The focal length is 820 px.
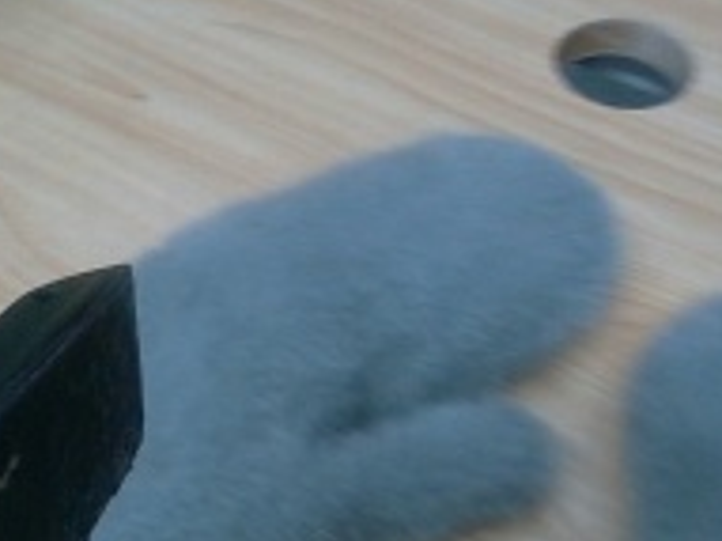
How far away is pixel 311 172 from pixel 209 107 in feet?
0.17

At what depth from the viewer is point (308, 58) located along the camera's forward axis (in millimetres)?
310

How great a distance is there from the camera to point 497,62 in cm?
30.1

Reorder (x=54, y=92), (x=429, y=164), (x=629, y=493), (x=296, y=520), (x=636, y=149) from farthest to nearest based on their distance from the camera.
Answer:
1. (x=54, y=92)
2. (x=636, y=149)
3. (x=429, y=164)
4. (x=629, y=493)
5. (x=296, y=520)

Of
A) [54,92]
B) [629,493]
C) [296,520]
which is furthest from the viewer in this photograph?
[54,92]

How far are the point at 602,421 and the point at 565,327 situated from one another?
0.03 metres

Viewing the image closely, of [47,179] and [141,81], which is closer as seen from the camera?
[47,179]

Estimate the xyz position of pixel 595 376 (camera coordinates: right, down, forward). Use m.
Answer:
(0.064, 0.029, 0.222)

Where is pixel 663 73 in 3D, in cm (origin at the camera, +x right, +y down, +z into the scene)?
(10.9, -7.1, 29.3)

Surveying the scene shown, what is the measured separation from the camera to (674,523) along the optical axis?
173 millimetres

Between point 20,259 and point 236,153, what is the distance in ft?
0.25

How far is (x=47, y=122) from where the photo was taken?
29.7 centimetres

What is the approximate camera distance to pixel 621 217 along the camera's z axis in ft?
0.84

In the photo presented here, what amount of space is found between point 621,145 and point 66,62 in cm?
20.8

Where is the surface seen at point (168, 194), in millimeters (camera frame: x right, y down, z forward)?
(-63, -25, 272)

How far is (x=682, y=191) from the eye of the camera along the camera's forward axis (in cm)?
25.9

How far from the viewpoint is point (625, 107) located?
0.28 meters

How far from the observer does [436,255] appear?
0.698ft

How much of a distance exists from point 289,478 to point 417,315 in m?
0.05

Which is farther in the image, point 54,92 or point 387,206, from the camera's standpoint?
point 54,92

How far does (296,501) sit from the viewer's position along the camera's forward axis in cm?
18.3

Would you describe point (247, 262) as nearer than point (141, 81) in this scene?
Yes

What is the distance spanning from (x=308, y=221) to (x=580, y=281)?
0.242ft
